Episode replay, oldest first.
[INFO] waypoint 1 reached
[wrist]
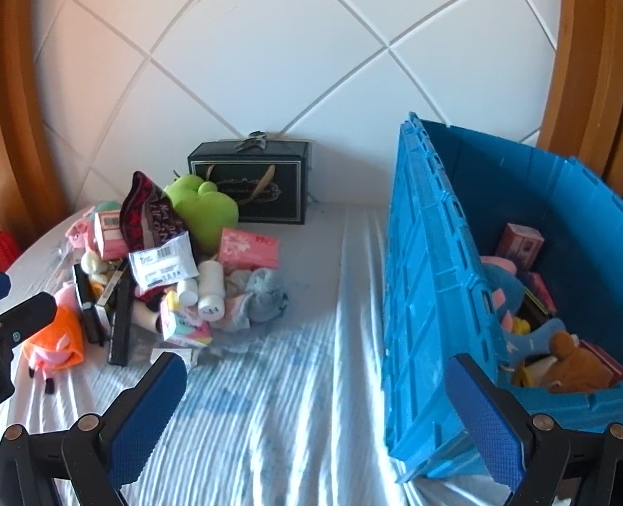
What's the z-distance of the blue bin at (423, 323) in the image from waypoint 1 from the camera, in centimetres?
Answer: Roughly 20.5 cm from the viewpoint.
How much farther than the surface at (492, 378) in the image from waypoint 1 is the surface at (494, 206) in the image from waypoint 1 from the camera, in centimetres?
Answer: It's 47.9 cm farther away.
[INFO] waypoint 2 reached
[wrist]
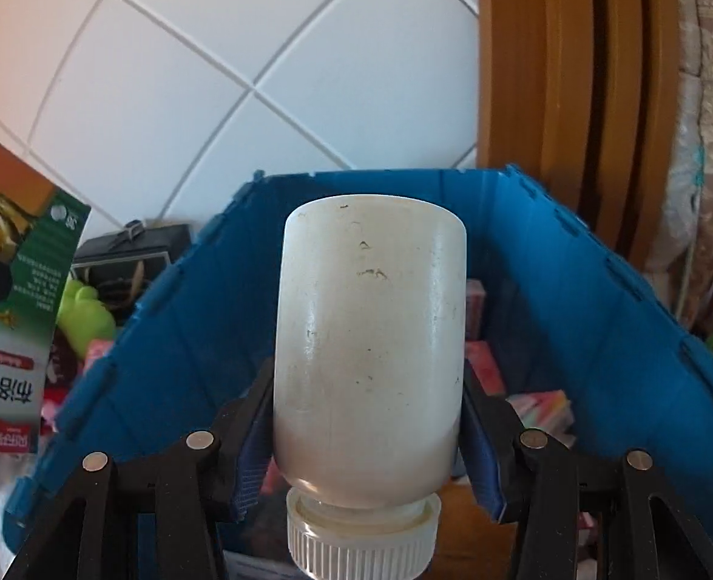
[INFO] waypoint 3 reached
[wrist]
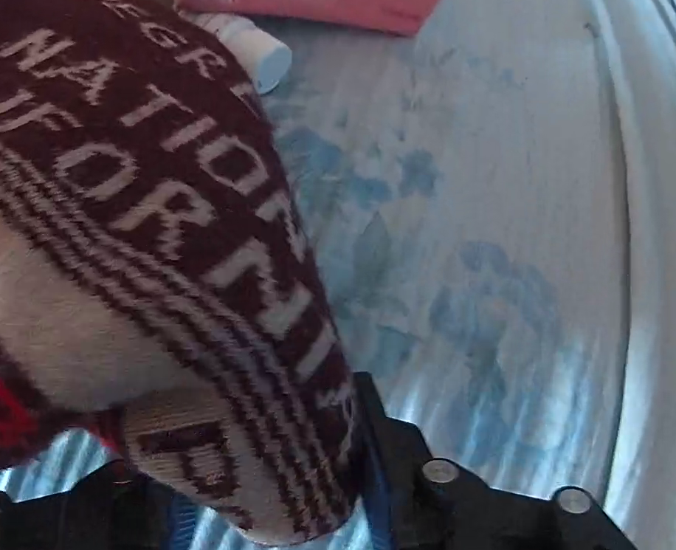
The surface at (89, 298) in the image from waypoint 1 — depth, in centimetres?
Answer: Somewhere near 45.8 cm.
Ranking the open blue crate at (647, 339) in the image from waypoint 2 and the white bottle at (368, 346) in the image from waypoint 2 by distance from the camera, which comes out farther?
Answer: The open blue crate, it's more distant.
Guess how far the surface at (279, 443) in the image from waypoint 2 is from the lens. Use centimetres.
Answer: The depth is 9.4 cm.
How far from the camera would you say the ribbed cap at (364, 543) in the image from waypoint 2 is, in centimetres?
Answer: Close to 8.3 cm.
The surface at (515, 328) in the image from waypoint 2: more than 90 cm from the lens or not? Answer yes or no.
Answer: No
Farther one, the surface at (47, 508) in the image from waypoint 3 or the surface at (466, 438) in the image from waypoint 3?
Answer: The surface at (466, 438) in the image from waypoint 3 sits farther back.
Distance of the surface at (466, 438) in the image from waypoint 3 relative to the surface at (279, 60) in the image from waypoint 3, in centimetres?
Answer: Approximately 16.3 cm.
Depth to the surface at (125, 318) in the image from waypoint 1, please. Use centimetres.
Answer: 45.3 cm, roughly.
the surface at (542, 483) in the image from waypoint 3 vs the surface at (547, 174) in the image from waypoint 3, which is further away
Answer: It's the surface at (547, 174) in the image from waypoint 3.
